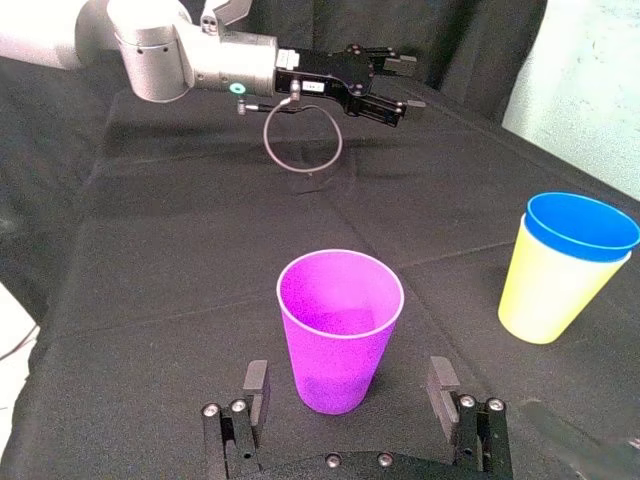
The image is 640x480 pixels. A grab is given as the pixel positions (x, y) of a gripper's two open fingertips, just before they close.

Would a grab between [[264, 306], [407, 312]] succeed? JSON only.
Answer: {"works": true}

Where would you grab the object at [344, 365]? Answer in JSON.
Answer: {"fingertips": [[258, 319], [414, 337]]}

